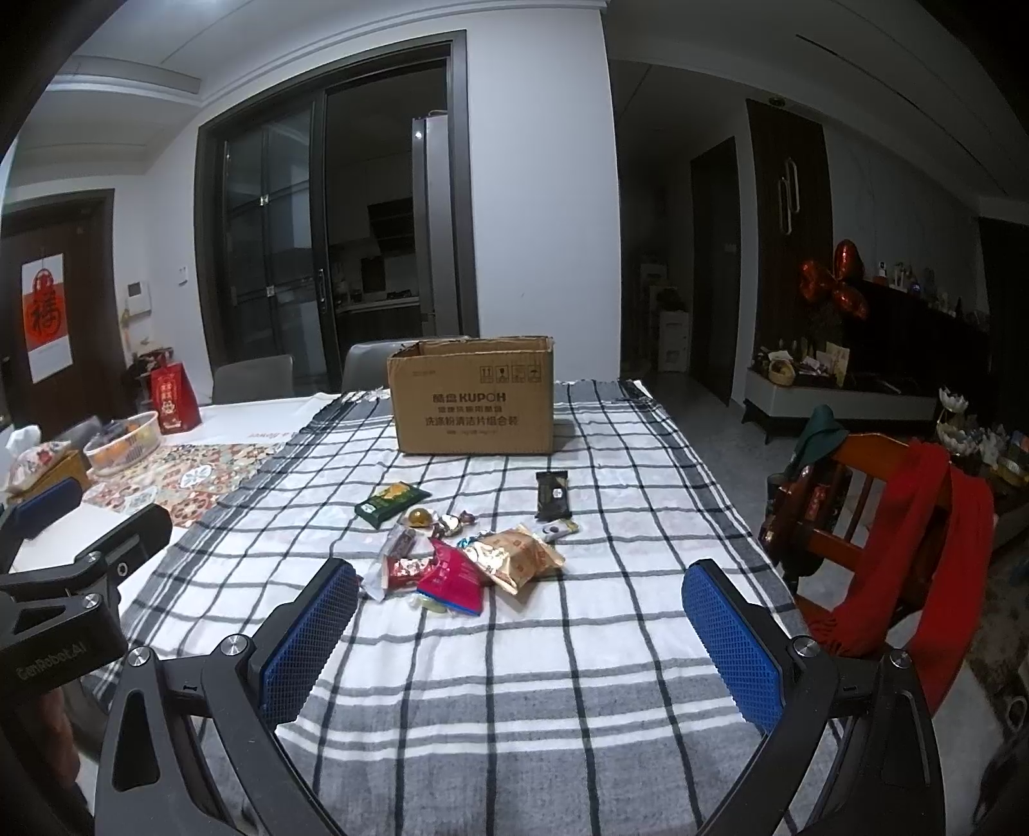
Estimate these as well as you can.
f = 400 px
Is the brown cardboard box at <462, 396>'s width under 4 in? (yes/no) No
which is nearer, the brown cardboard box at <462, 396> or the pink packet pink packet
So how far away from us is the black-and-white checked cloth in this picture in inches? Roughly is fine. 9
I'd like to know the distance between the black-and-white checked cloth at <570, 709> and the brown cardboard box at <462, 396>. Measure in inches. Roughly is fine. 16
